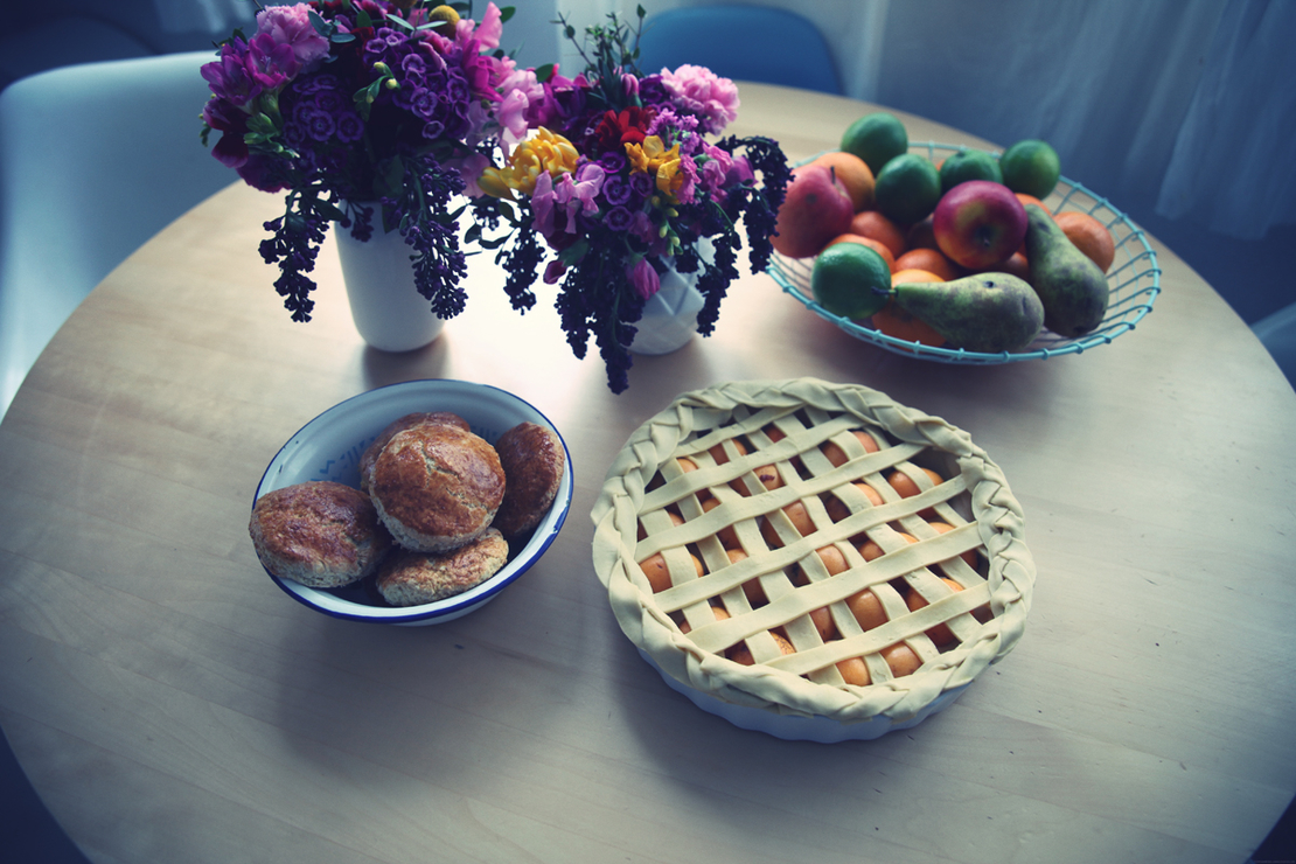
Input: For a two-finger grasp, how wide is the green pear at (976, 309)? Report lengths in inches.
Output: Around 2.3 in
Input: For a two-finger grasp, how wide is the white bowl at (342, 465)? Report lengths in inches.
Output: Around 8.5 in
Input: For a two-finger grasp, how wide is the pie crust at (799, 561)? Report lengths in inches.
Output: Around 11.3 in
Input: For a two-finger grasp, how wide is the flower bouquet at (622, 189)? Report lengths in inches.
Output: Around 10.3 in
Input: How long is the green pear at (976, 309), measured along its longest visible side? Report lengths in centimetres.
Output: Around 11.6 cm
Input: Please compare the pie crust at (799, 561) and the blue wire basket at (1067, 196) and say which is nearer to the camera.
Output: The pie crust
